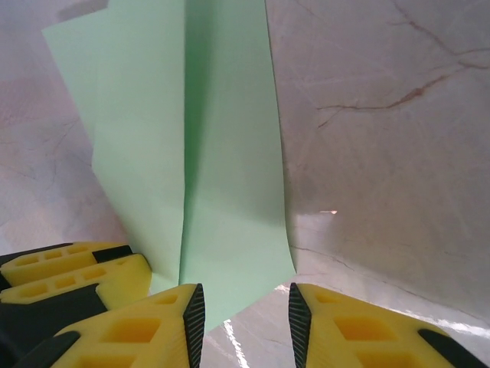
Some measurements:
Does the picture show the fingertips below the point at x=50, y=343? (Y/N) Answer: N
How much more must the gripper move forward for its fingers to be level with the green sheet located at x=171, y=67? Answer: 4.4cm
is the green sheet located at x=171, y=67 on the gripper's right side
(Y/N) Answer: N
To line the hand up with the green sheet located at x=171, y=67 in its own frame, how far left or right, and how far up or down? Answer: left by 2.6cm; up by 6.3cm
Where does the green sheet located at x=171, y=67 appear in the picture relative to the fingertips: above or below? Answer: above
